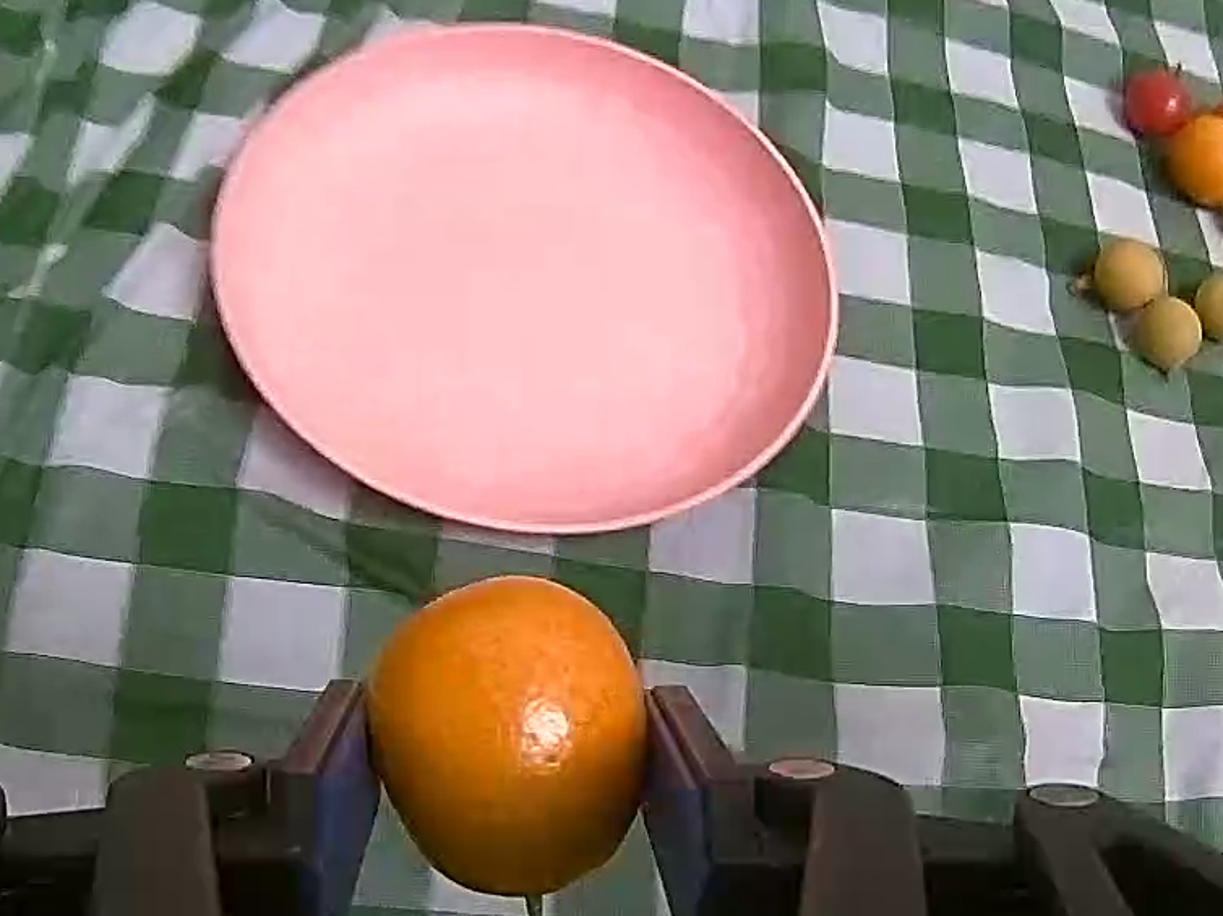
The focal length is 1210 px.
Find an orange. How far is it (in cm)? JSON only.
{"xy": [506, 701], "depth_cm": 12.9}
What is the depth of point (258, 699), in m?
0.319
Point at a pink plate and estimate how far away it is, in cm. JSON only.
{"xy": [506, 263], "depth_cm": 39.5}
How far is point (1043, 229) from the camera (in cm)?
44.3
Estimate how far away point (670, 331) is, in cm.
38.9
